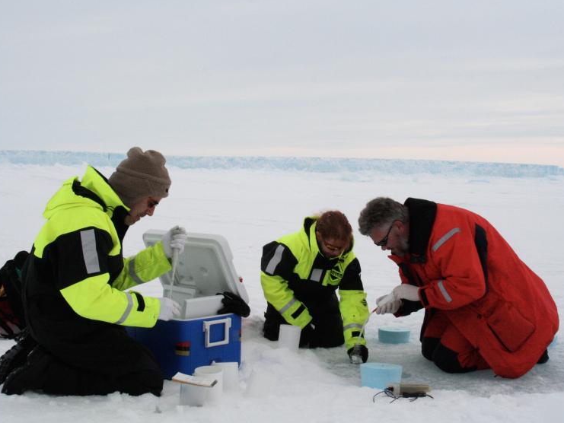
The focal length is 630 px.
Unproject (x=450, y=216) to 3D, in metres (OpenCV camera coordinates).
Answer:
(0.88, 0.03, 3.29)

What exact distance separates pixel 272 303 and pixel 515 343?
1.43 metres

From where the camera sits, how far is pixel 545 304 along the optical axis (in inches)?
133

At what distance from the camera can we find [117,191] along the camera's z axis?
2924 millimetres

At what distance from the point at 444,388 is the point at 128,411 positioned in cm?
160

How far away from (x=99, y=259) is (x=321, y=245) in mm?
1422

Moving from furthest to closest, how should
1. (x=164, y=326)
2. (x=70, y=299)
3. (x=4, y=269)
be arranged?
1. (x=4, y=269)
2. (x=164, y=326)
3. (x=70, y=299)

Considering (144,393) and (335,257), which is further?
(335,257)

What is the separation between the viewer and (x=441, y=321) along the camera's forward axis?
3773mm

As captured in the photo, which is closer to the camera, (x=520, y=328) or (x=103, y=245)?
(x=103, y=245)

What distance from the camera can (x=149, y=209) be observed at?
304cm

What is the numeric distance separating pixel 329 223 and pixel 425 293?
2.08 ft

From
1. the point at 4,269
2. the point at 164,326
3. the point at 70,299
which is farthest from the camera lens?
the point at 4,269

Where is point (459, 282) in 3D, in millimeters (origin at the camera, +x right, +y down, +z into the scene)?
(905, 363, 3223)

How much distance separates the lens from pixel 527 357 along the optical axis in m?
3.32

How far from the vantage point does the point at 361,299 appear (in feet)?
12.3

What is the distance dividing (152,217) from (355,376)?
9.79 meters

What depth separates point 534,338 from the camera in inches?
130

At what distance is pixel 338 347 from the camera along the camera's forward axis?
406 centimetres

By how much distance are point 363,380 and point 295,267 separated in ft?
3.07

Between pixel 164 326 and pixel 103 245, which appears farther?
pixel 164 326

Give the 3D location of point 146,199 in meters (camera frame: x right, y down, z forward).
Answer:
(-0.63, -0.06, 2.96)

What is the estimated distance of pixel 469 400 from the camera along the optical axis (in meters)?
2.84
